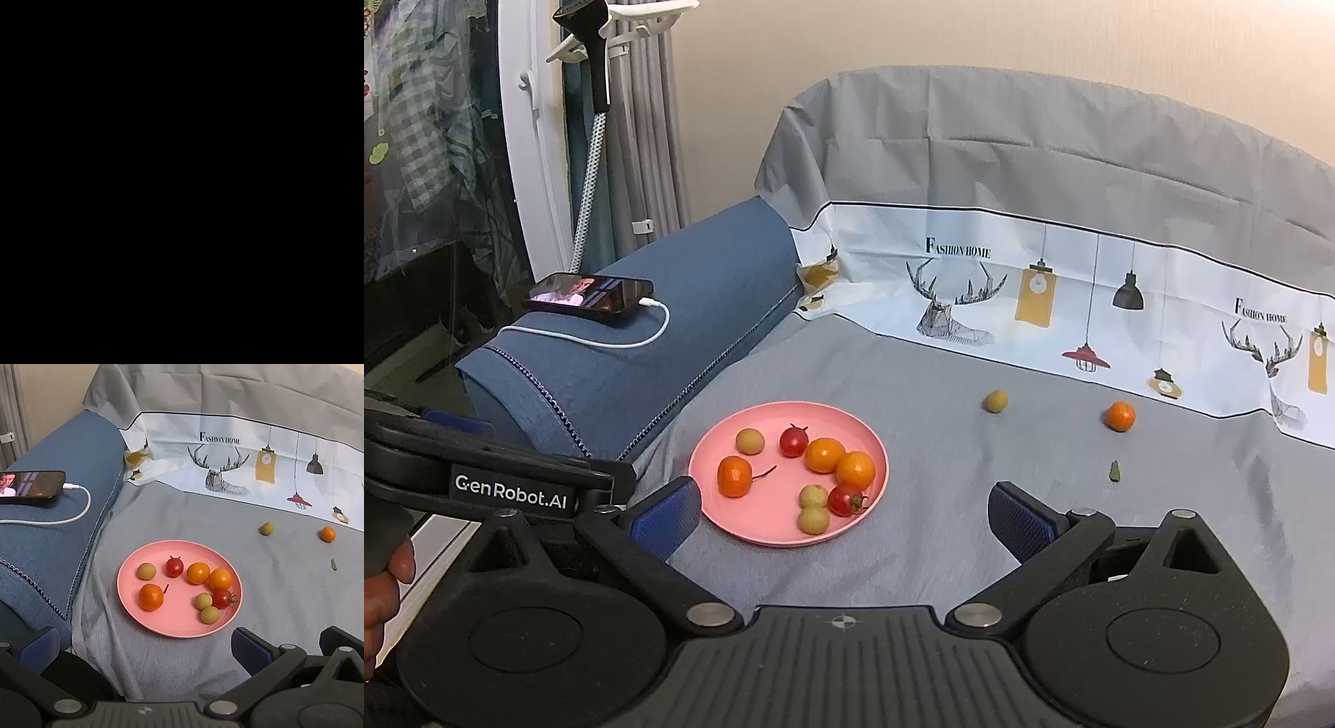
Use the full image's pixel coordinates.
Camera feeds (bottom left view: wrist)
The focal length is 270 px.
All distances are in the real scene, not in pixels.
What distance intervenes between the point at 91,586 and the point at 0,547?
6.37 inches

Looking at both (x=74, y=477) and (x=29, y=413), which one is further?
(x=29, y=413)

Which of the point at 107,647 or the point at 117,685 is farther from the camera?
the point at 107,647

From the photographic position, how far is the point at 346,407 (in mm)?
661

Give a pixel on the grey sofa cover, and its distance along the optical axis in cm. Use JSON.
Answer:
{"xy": [279, 583], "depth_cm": 46.5}

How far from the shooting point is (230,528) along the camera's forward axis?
0.577 metres

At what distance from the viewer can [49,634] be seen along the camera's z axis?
0.114m

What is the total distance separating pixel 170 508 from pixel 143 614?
0.291 metres

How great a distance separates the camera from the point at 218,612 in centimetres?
38.0

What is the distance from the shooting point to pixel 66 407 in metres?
0.860

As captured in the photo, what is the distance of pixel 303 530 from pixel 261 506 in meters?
0.125

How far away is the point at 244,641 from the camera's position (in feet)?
0.408

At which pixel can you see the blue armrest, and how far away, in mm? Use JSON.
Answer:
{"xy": [26, 544], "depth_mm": 271}

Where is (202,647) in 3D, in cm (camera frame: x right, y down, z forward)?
(3.2, 14.2, 35.4)

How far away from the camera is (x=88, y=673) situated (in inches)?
11.53

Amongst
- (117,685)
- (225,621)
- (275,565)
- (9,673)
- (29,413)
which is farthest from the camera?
(29,413)

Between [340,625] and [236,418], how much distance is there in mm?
601

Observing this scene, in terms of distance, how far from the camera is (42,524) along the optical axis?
0.963 ft

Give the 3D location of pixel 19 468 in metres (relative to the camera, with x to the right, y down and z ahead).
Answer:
(-0.272, -0.140, 0.380)
